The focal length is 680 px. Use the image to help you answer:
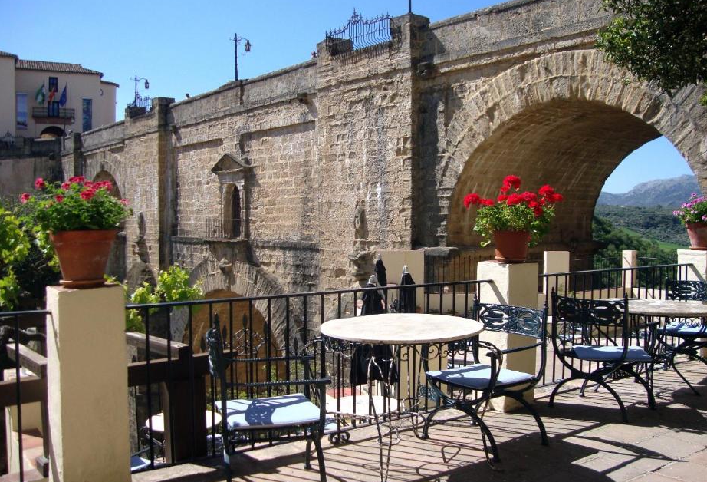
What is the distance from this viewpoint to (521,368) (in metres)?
5.08

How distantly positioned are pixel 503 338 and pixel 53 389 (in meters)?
3.03

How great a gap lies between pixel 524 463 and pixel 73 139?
89.1ft

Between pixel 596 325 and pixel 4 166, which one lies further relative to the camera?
pixel 4 166

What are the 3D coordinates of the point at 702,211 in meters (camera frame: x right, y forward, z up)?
(4.40, 8.72, 0.37)

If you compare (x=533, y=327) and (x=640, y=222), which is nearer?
(x=533, y=327)

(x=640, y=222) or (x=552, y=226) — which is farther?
(x=640, y=222)

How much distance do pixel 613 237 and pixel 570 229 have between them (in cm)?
2068

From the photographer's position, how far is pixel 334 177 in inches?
554

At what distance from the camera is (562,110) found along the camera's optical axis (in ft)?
35.6

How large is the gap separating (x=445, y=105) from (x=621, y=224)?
45.2 metres

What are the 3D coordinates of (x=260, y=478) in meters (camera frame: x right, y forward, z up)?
(-0.51, 3.75, -1.31)

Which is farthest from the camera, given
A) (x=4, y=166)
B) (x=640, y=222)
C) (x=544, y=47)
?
(x=640, y=222)

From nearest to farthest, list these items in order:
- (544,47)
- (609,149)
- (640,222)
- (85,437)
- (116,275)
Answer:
1. (85,437)
2. (544,47)
3. (609,149)
4. (116,275)
5. (640,222)

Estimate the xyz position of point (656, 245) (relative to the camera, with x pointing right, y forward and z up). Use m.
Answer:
(16.85, 38.43, -0.28)

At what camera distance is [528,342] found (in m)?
5.31

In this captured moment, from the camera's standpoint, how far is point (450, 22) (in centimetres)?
1189

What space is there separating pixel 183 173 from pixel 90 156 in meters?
8.40

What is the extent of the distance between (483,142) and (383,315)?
7453 millimetres

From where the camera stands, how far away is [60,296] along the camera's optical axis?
130 inches

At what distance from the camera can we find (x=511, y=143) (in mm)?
11828

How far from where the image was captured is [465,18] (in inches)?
456

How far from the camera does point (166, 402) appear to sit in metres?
4.15
